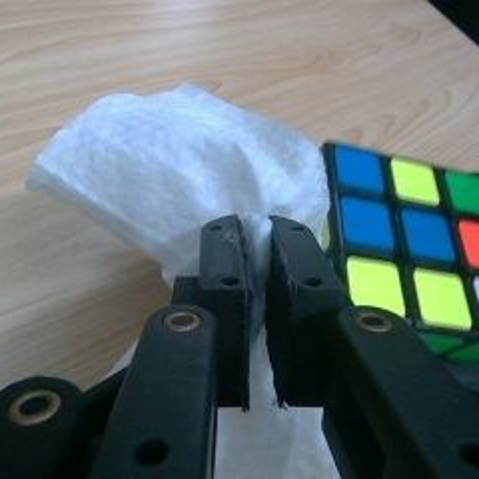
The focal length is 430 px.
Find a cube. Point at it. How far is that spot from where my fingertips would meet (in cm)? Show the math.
Where the fingertips would meet: pixel (248, 268), depth ≈ 11.4 cm
Cube: pixel (422, 240), depth ≈ 11.8 cm
Ahead = object depth − fingertip depth = 11.8 − 11.4 = 0.4 cm
Right of the fingertips ≈ 4.8 cm
Down from the fingertips ≈ -0.7 cm
Distance = √(ahead² + right² + down²) = √(0.4² + 4.8² + (-0.7)²) = 4.9 cm
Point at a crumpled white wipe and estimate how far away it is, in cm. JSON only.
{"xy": [178, 180], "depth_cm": 10.3}
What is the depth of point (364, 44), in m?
0.325
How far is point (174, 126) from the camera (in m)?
0.111
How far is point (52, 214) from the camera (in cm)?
17.3
